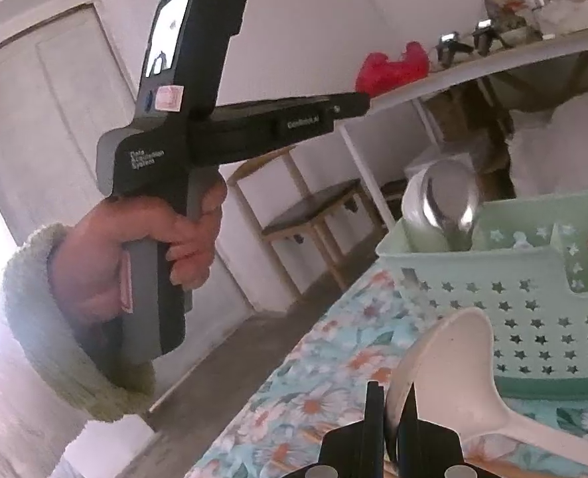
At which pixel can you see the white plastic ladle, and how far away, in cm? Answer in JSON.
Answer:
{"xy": [444, 370], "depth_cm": 12.7}

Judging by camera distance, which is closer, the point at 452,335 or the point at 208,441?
the point at 452,335

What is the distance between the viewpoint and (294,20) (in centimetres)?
214.8

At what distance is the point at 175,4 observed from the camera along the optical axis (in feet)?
0.586

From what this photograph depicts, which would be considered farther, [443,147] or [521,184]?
[443,147]

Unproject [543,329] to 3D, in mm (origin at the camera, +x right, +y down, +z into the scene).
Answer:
(152, 54, 212)

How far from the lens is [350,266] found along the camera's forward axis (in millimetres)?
1994

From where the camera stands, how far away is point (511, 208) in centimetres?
24.6

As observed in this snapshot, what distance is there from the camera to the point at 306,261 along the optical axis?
78.25 inches

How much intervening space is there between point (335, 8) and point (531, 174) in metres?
1.676

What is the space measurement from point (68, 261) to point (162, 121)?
8.8 centimetres

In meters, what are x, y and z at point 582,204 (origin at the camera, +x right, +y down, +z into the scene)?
(0.179, -0.028, 0.212)

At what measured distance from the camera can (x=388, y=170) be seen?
2.327m

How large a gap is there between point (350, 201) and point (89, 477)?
1668 mm

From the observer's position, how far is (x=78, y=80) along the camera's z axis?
169.2cm

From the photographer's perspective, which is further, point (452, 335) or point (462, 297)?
point (462, 297)

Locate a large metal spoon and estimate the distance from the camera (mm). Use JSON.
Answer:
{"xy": [444, 204], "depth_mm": 266}

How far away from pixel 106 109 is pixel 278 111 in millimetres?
1927

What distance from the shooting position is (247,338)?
1.882 m
